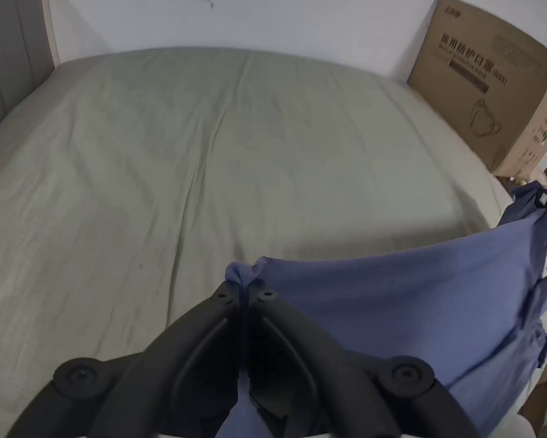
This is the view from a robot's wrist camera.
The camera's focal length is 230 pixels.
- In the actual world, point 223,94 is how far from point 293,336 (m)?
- ~0.474 meters
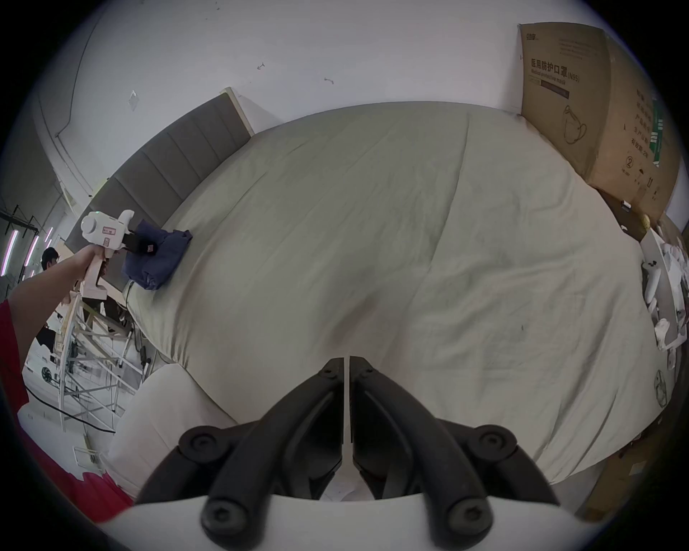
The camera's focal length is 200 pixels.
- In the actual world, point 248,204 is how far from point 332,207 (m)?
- ~0.237 meters
